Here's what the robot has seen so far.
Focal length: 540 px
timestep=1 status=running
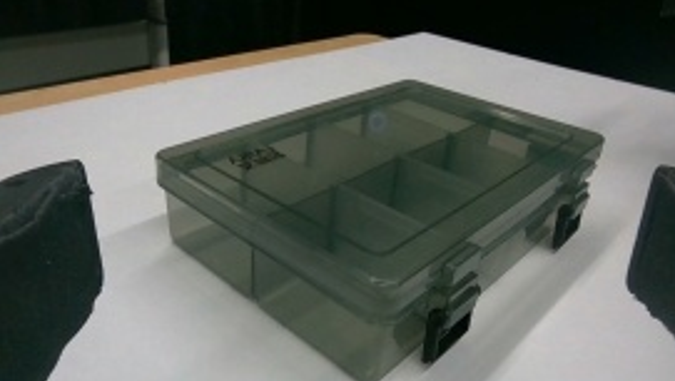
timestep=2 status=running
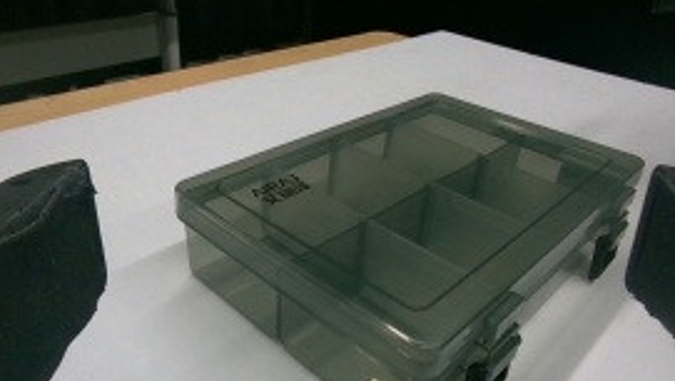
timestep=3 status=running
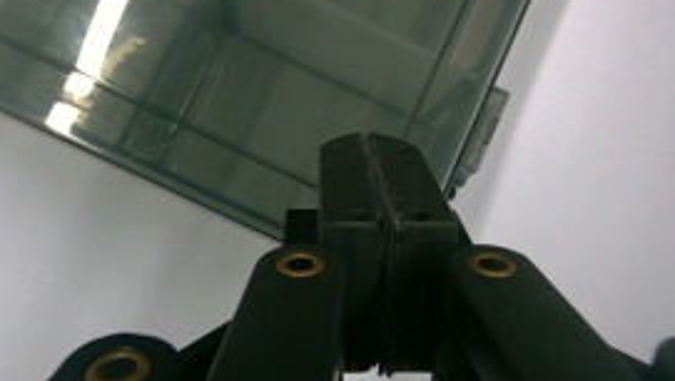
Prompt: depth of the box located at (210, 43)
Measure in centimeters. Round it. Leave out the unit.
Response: 16

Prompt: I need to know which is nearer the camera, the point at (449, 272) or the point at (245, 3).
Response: point at (449, 272)

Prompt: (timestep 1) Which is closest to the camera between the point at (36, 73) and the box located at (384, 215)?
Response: box located at (384, 215)

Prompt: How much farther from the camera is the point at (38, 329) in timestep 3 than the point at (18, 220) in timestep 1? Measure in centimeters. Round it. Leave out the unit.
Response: 7

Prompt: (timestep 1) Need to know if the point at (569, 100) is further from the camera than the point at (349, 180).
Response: Yes

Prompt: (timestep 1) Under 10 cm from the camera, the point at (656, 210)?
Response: Yes

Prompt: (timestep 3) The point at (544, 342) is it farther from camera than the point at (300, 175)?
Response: No

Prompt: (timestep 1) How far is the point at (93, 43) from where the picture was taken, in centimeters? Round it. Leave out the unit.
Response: 187

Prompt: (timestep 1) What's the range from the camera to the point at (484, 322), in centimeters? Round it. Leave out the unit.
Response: 23

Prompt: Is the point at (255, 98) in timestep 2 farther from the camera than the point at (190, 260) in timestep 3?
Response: Yes

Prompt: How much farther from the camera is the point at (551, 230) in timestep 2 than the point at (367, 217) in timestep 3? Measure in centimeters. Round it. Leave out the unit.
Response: 13

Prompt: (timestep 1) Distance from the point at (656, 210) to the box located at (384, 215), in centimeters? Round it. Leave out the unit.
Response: 14

